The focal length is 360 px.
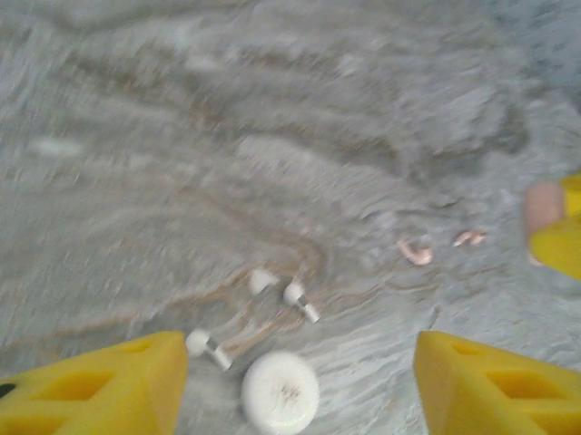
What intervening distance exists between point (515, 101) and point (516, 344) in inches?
13.99

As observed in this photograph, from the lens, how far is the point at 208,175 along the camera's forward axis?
0.950ft

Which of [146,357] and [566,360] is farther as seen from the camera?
[566,360]

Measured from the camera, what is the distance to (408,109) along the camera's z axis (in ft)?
1.35

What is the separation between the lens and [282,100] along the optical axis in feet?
1.17

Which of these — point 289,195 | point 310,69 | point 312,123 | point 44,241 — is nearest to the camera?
point 44,241

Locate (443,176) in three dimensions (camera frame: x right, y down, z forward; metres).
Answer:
(0.158, -0.045, 0.379)

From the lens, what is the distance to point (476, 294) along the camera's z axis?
32.1cm

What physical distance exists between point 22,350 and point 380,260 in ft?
0.83

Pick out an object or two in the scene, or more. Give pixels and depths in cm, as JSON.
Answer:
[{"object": "small white blob", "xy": [263, 279], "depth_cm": 26.4}, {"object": "white disc", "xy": [280, 391], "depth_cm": 21.3}]

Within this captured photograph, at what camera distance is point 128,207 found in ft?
0.84

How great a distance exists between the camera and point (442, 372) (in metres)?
0.08

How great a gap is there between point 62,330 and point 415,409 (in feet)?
0.79

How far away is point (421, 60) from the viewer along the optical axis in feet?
1.54

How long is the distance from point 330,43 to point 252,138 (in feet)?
0.62

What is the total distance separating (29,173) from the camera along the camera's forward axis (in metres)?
0.24

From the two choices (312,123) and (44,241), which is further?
(312,123)

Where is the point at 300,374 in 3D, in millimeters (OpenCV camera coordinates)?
(3, 99, 223)
